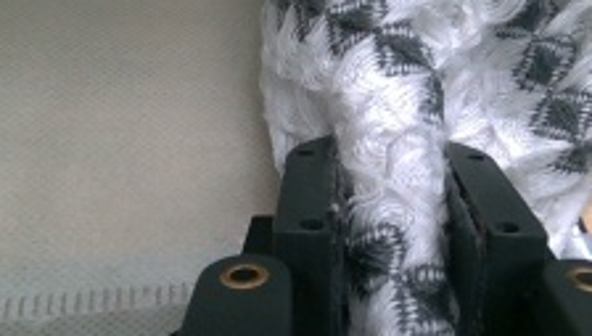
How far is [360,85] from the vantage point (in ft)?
0.30

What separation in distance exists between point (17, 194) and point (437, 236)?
0.08m

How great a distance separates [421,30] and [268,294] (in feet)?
0.18

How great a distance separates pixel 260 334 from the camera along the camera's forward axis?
6.0 cm

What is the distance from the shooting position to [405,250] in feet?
0.26

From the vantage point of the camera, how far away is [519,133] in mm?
99

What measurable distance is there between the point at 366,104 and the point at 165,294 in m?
0.05

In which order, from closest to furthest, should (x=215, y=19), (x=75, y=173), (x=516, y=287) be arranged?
(x=516, y=287)
(x=75, y=173)
(x=215, y=19)

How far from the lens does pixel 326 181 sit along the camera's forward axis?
3.32 inches

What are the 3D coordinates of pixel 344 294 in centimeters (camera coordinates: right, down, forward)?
(0.7, 1.8, 8.1)

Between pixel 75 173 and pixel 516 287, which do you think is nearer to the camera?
pixel 516 287

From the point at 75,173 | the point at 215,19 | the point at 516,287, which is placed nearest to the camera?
the point at 516,287

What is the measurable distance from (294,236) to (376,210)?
1.6 cm

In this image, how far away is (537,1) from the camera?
0.10 metres

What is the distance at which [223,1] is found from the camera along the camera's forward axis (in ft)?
0.50

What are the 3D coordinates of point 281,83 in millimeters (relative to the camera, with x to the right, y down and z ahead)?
(-2, -16, 106)

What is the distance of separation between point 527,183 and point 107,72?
0.09m

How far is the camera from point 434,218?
0.08m

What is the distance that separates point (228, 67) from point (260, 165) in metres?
0.03

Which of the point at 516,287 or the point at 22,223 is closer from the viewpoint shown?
the point at 516,287

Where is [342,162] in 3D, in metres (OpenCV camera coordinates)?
(0.007, -0.001, 0.090)

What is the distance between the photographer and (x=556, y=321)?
64 millimetres

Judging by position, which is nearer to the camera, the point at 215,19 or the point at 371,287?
the point at 371,287
